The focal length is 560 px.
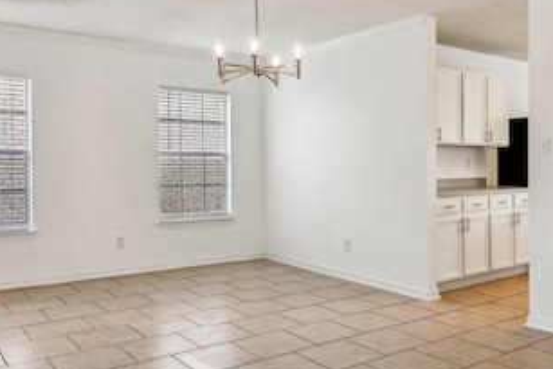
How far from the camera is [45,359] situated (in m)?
3.67

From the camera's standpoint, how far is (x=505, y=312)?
455 centimetres

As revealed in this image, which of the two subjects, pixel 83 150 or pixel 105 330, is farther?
pixel 83 150

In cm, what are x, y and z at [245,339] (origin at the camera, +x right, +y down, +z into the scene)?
(-20, 108, 400)

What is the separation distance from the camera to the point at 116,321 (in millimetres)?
4495

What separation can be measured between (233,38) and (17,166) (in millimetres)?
2516

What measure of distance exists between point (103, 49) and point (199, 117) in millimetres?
1329

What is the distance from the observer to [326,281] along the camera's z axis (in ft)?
19.1

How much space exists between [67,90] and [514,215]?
4.87 meters

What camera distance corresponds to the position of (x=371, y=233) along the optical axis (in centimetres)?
558

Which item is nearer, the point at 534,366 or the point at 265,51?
the point at 534,366

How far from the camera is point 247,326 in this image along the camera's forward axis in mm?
4291

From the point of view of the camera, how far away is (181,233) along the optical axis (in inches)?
260

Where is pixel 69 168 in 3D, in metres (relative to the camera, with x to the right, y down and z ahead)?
(-2.12, -0.18, 5.90)

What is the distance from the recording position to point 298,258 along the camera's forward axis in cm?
664

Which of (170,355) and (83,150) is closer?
(170,355)

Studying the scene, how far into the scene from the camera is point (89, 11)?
16.2ft

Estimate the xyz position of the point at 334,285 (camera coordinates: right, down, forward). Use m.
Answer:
(0.59, 1.01, 5.64)

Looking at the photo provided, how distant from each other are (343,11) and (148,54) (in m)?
2.50

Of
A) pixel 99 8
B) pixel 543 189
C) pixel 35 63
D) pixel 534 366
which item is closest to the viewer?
pixel 534 366

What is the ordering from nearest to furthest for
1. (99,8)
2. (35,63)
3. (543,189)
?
(543,189) < (99,8) < (35,63)

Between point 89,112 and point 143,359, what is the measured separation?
10.5ft

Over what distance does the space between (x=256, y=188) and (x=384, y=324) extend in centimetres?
323
